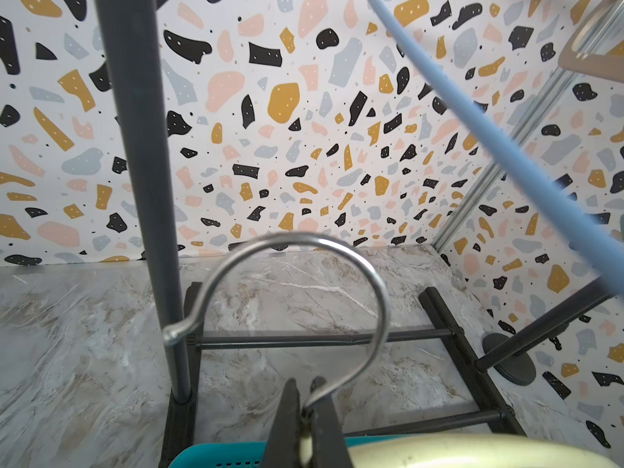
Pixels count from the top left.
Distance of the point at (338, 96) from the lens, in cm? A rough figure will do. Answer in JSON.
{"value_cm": 49}
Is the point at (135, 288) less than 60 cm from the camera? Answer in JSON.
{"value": true}
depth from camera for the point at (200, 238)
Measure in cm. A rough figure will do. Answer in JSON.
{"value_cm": 57}
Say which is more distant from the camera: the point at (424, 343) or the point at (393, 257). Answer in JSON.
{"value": "point at (393, 257)"}
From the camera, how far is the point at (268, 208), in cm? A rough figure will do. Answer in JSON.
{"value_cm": 59}
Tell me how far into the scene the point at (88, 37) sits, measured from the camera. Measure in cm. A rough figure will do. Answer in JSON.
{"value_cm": 32}
